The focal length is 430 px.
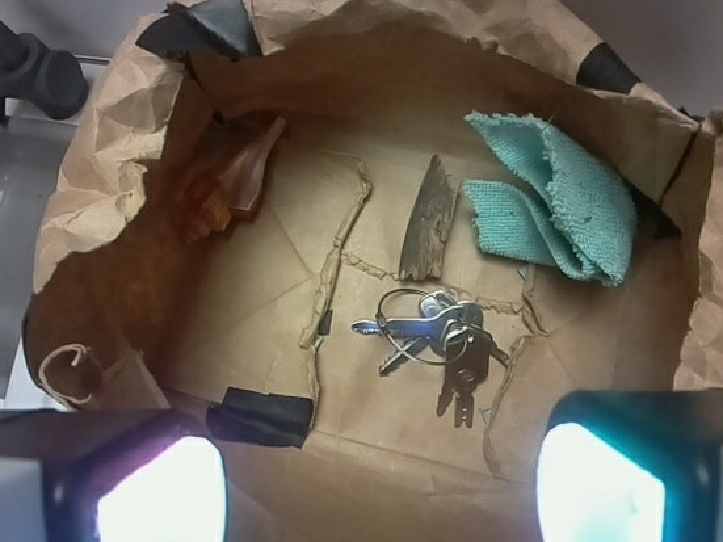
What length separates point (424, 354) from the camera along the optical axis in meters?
0.230

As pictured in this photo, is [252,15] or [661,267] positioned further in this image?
[661,267]

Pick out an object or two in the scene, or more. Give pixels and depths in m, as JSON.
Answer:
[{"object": "crumpled brown paper bag", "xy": [108, 160], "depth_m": 0.141}, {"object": "teal cloth scrap", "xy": [554, 205], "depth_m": 0.171}]

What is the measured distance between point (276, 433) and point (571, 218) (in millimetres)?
175

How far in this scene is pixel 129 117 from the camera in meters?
0.142

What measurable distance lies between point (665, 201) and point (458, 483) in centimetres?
16.1

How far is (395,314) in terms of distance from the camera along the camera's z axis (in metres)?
0.235

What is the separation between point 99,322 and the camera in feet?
0.537

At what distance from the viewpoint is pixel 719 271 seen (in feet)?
0.385

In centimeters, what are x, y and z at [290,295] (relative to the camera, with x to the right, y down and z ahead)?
(-3.9, 1.4, 23.8)

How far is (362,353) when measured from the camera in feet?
0.762

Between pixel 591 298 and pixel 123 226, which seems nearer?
pixel 123 226

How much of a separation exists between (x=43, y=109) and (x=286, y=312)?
0.226 meters

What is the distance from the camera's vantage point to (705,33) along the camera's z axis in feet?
0.575

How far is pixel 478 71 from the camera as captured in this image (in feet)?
0.684

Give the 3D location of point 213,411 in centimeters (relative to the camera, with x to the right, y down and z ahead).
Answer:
(-8.0, 7.5, 22.8)

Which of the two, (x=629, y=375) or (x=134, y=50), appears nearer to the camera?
(x=134, y=50)

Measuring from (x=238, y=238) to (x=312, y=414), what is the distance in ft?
0.348
